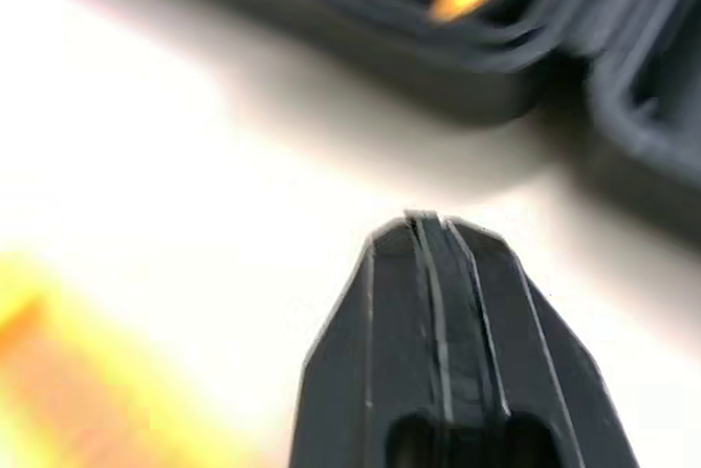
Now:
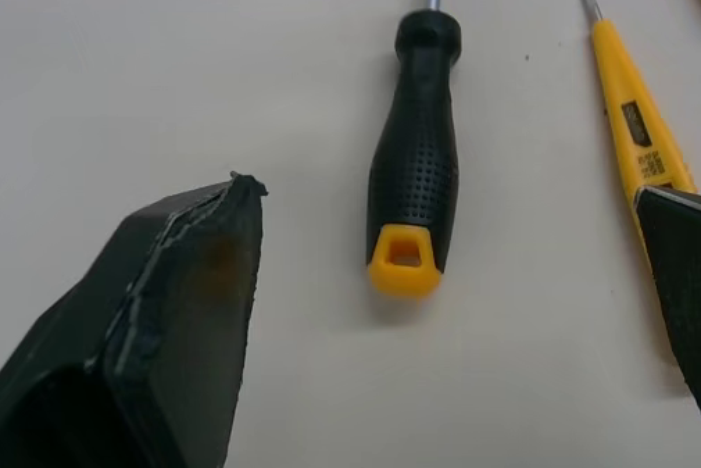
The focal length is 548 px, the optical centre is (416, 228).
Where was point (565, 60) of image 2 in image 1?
out of view
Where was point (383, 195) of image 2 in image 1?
out of view
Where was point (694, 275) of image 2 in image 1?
on the gripper
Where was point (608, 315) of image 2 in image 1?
out of view
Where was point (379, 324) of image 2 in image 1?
out of view
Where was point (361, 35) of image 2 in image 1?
out of view
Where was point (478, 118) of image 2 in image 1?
out of view
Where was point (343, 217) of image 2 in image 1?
out of view
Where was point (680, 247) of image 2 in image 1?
on the gripper
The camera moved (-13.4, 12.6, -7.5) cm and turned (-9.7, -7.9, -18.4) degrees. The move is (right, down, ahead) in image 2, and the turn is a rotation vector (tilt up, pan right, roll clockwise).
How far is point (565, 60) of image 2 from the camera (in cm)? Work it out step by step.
Match in image 1: out of view, so can't triangulate
Depth ≈ 18.5 cm
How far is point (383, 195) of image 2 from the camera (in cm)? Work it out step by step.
Match in image 1: out of view, so can't triangulate
Depth ≈ 15.4 cm
